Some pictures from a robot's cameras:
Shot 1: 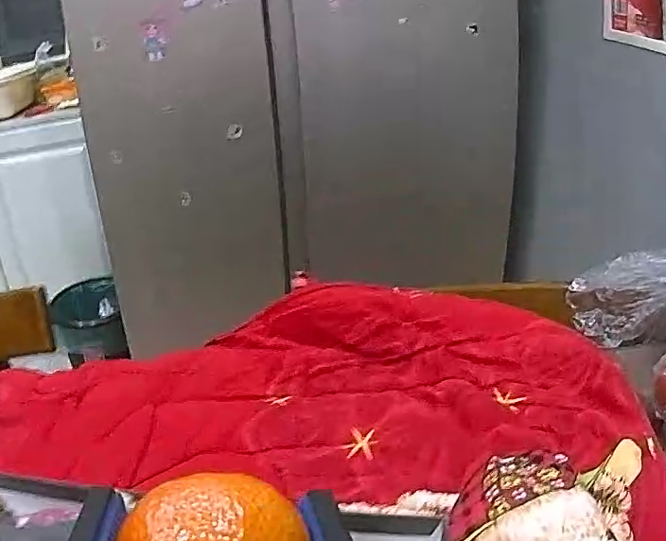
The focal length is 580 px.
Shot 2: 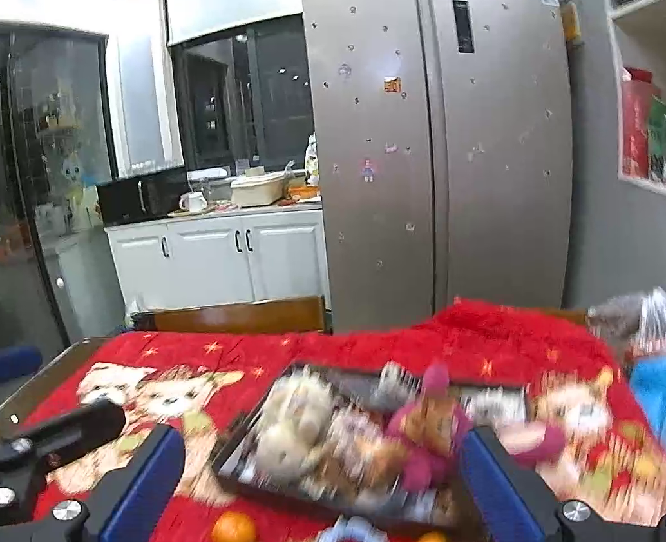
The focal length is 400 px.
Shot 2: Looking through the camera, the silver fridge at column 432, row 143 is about one hundred twenty-four centimetres away.
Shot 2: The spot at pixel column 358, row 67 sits one hundred nineteen centimetres from the camera.
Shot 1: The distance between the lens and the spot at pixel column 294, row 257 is one hundred twenty-seven centimetres.
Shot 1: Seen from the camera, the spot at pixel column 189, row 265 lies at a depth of one hundred twenty-three centimetres.
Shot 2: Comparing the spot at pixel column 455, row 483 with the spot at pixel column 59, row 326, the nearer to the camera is the spot at pixel column 455, row 483.
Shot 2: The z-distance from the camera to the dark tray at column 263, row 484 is thirty-two centimetres.
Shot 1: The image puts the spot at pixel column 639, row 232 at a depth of eighty-seven centimetres.
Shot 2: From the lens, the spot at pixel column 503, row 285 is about one hundred thirty-four centimetres away.
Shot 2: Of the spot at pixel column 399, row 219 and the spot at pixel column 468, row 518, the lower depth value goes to the spot at pixel column 468, row 518.
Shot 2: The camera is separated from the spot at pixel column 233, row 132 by two hundred twenty-one centimetres.
